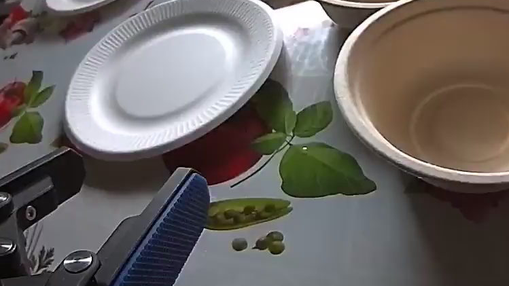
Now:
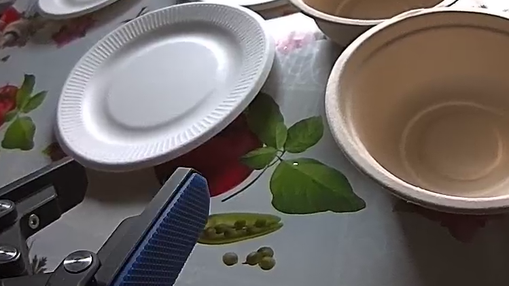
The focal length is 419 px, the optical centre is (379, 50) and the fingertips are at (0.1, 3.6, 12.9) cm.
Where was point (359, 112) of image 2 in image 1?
[368, 94]
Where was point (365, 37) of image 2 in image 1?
[373, 19]
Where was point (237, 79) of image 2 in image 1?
[245, 67]
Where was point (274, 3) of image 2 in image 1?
out of view
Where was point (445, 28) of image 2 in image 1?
[453, 10]
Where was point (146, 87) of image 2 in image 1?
[154, 78]
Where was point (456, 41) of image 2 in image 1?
[464, 22]
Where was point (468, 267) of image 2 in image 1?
[481, 247]
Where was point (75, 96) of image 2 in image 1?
[84, 89]
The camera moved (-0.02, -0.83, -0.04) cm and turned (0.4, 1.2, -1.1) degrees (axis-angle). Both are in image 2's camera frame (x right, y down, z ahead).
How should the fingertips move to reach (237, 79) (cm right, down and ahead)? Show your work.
In image 1: (245, 67)
Lens distortion: too large to triangulate
Depth by eye ≈ 26.4 cm
Right of the camera ≈ -9.4 cm
Down from the camera ≈ 1.9 cm
Offset = (right, down, depth) - fingertips = (-9.4, 1.9, 26.4) - (0.1, 3.6, 12.9) = (-9.5, -1.7, 13.5) cm
If I closed now, would that point be between the fingertips? no
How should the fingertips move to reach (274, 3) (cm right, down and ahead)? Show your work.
In image 1: out of view, so can't triangulate
Depth by eye ≈ 33.4 cm
Right of the camera ≈ -8.7 cm
Down from the camera ≈ -3.9 cm
Offset = (right, down, depth) - fingertips = (-8.7, -3.9, 33.4) - (0.1, 3.6, 12.9) = (-8.8, -7.5, 20.5) cm
If I closed now, would that point be between the fingertips? no
